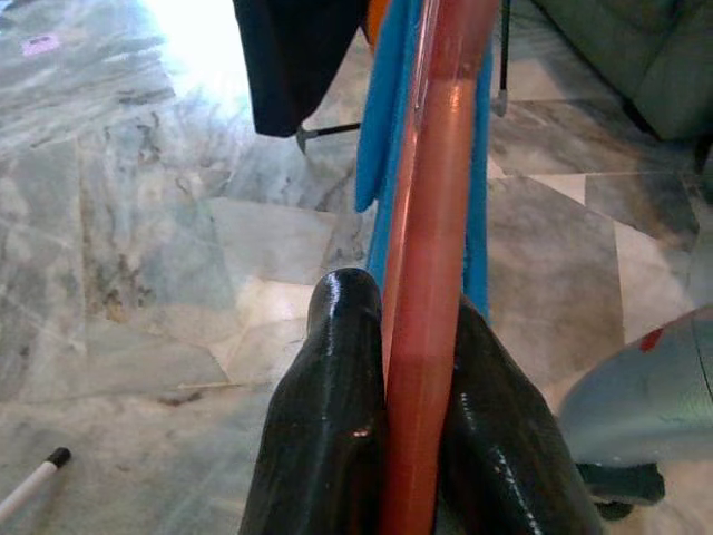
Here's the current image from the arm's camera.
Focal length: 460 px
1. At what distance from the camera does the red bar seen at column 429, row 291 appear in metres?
0.06
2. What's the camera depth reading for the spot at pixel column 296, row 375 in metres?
0.06
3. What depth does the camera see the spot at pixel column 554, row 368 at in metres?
0.83
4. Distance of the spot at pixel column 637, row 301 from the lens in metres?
0.90
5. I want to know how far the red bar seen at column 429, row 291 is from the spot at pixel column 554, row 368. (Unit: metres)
0.86
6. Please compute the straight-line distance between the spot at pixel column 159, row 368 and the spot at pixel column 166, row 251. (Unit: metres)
0.29
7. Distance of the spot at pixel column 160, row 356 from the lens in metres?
0.89
